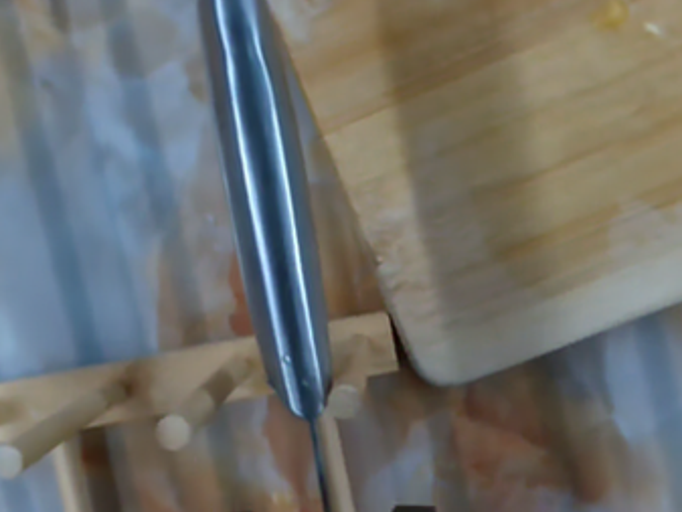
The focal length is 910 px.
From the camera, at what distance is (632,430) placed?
328 mm

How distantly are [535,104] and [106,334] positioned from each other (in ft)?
0.57

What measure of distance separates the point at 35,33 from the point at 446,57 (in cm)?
14.9

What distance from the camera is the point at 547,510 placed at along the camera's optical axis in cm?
33.1

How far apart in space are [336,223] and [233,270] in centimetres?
4.2

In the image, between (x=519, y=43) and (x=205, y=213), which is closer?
(x=519, y=43)

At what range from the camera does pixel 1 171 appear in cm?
33.7

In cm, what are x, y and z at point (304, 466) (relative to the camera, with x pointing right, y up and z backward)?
(-1.3, -7.7, -33.2)

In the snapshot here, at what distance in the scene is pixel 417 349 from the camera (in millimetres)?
313

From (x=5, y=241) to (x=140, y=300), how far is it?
5.5 centimetres

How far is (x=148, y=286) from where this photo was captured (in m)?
0.34

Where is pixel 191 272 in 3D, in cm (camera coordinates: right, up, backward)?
(-5.5, -0.6, -33.4)

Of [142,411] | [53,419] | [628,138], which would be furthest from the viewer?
[142,411]

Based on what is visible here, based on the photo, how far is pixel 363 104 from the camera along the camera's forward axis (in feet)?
1.02

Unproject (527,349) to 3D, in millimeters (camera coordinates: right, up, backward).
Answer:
(63, -32, -311)

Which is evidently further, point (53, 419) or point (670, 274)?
point (670, 274)

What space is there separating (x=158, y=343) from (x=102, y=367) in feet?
0.07

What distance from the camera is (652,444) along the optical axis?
12.89 inches

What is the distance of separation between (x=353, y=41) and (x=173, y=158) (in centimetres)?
7.8

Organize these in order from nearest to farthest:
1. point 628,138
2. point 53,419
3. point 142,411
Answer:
point 53,419 < point 628,138 < point 142,411

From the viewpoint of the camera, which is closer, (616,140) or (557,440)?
(616,140)

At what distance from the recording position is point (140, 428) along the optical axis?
0.34 m

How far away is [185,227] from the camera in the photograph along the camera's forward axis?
0.33 meters
